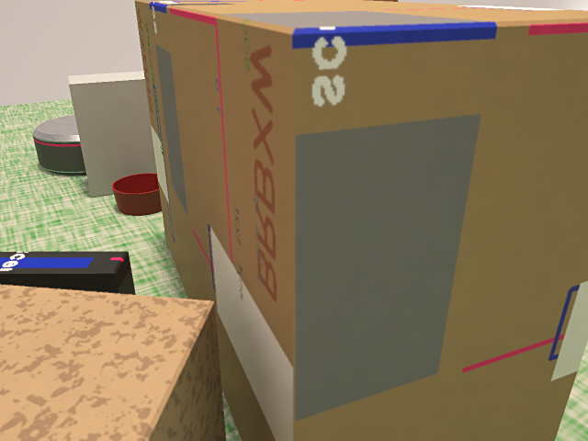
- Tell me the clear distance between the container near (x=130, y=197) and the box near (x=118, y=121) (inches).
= 0.4
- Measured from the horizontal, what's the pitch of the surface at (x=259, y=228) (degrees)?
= 90
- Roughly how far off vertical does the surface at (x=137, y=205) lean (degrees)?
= 6
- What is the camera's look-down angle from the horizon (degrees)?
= 26
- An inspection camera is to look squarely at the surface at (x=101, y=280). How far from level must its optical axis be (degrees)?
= 0
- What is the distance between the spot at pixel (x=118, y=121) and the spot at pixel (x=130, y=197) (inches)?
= 2.5
